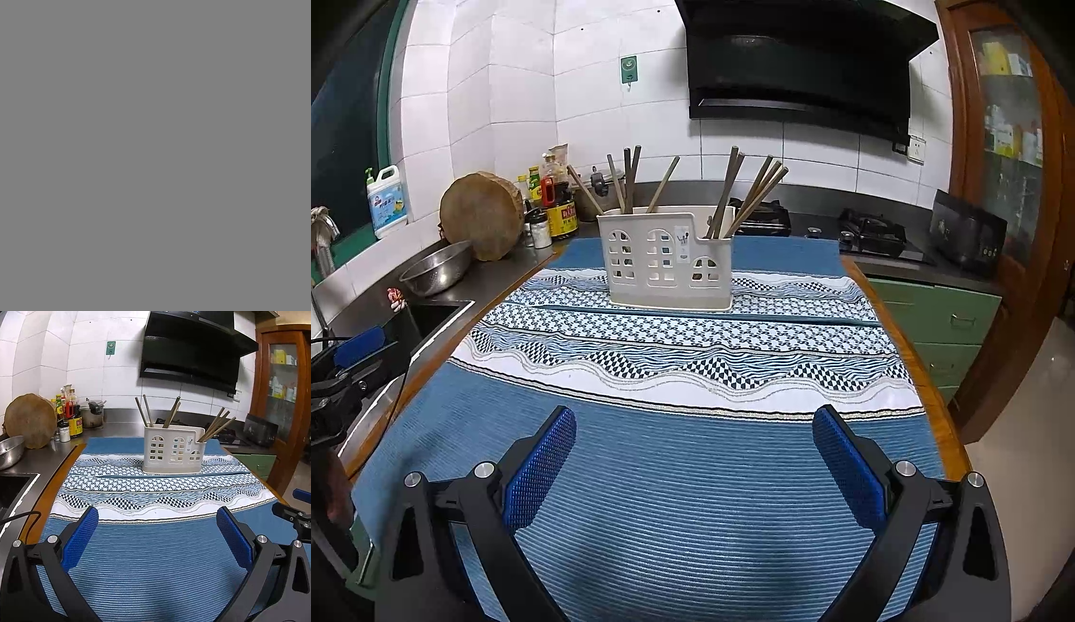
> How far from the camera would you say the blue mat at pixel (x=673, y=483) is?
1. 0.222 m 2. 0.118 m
1. 0.222 m
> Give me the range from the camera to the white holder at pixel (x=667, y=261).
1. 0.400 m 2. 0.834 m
1. 0.400 m
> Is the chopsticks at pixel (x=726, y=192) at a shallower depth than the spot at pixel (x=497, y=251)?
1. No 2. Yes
2. Yes
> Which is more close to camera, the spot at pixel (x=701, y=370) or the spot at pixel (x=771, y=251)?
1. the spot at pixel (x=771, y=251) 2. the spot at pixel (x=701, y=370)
2. the spot at pixel (x=701, y=370)
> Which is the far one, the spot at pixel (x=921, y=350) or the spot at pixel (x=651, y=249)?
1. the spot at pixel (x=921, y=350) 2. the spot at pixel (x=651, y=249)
1. the spot at pixel (x=921, y=350)
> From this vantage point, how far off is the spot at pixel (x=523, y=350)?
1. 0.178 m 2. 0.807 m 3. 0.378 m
3. 0.378 m
